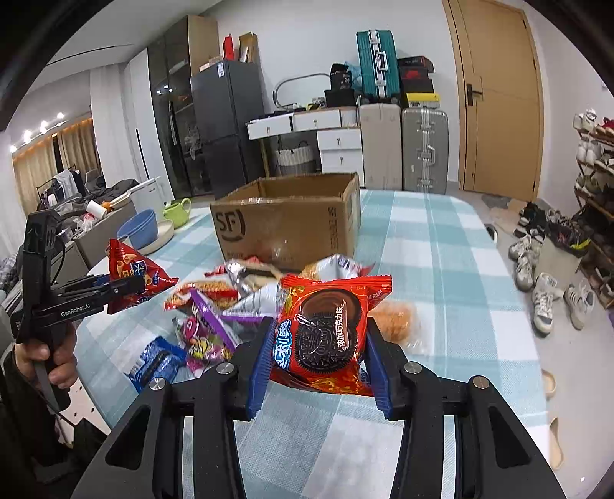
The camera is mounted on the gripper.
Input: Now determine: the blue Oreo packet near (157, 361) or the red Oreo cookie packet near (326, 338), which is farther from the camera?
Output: The blue Oreo packet is the farther one.
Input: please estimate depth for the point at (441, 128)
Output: About 147 centimeters.
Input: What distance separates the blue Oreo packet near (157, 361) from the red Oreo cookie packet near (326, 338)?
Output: Estimated: 23 centimeters.
